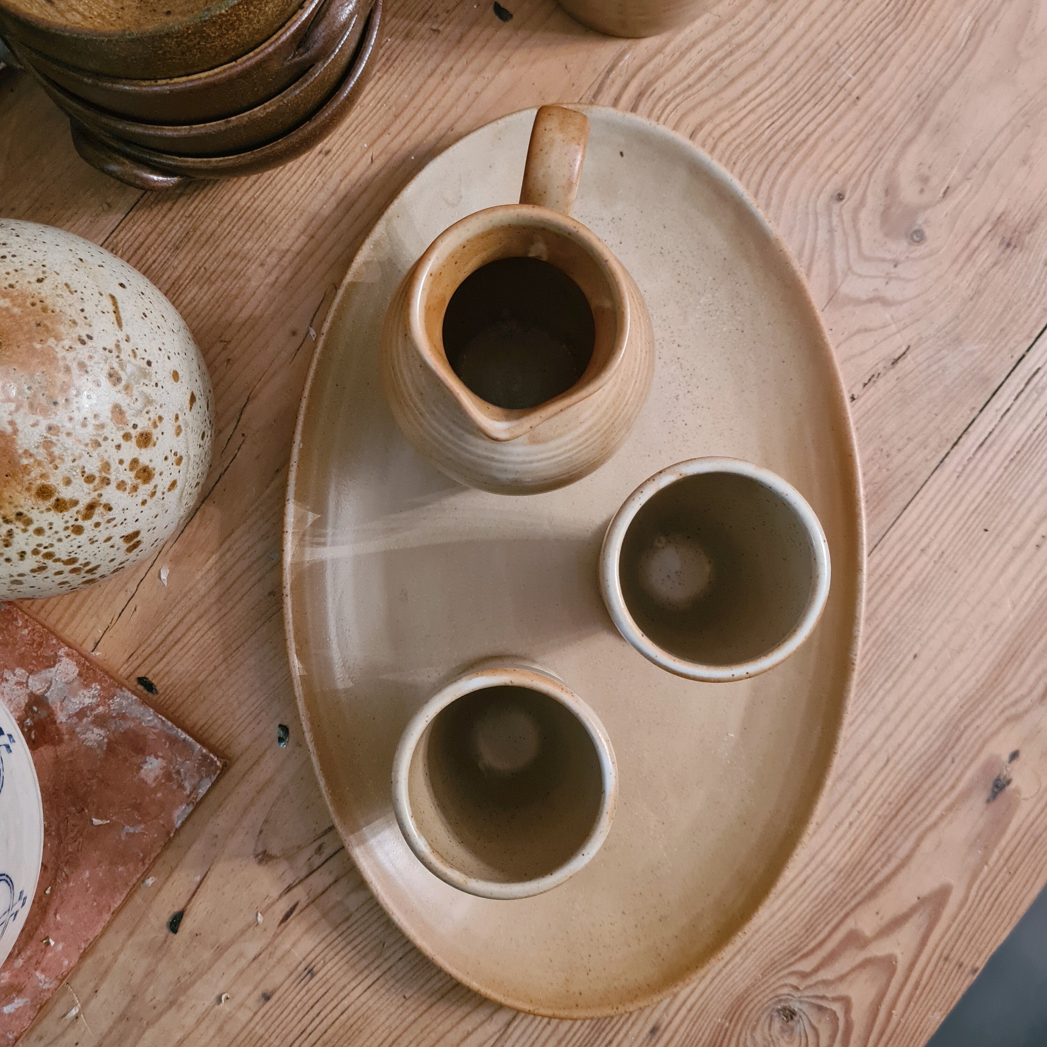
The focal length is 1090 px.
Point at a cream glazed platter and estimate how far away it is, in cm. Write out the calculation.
Position in the image: (541, 584)
Opposite edges: (560, 1011), (592, 113)
Apparent size = √((592 − 560)² + (1011 − 113)²) = 899 px
Actual size ≈ 35.6 cm
Depth = focal length × actual size ÷ apparent size = 1090 × 35.6 ÷ 899 = 43.2 cm
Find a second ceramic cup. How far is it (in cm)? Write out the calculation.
Position in the image: (504, 782)
Opposite edges: (499, 897), (508, 661)
Apparent size = √((508 − 499)² + (897 − 661)²) = 236 px
Actual size ≈ 8.7 cm
Depth = focal length × actual size ÷ apparent size = 1090 × 8.7 ÷ 236 = 40.2 cm
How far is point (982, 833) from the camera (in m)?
0.46
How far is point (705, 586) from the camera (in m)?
0.43
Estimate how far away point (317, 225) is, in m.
0.45
